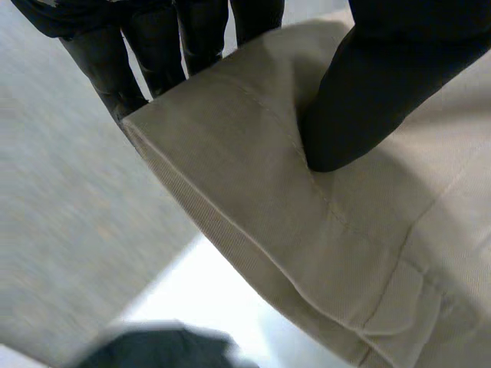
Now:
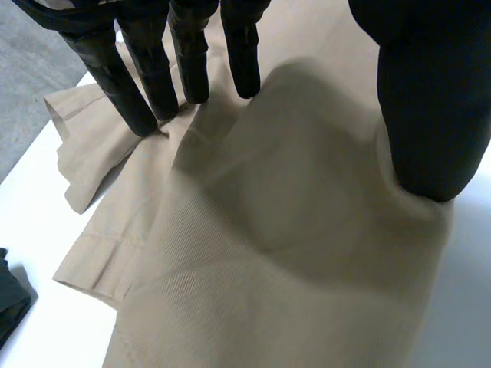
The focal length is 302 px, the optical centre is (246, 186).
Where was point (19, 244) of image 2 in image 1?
[249, 340]
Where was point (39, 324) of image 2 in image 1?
out of view
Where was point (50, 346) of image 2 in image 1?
out of view
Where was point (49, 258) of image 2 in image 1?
out of view
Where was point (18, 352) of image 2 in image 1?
out of view
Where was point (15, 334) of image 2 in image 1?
out of view
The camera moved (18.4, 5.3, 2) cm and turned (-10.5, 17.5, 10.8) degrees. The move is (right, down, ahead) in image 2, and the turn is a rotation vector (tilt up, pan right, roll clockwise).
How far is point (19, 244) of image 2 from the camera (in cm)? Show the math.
Same point in image 1: (249, 340)
Lens distortion: small
Without the rotation = (249, 340) rotated by (10.5, -17.5, -10.8) degrees = (181, 284)
Shift in x = 181 - 19 = 162 px
Pixels from centre = 181 - 246 = -65 px
Depth = (focal length * move right - pixels from centre * move ahead) / shift = (302 * 18.4 - (-65) * 2) / 162 = (5556.8 - (-130)) / 162 = 5686.8 / 162 = 35.1 cm
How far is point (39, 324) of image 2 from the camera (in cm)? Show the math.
Same point in image 1: out of view, so can't triangulate
Depth by eye: about 23.6 cm
